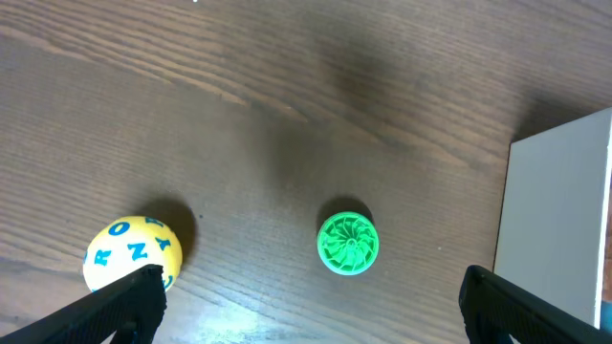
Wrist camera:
Operator: If an outpainting tool extended the scene outward past the yellow ball, away from the green disc, which border would grow, right or left?
Robot: left
Operator: If the photo were rotated 360 degrees, which side would the yellow ball end up on, left or right?
Robot: left
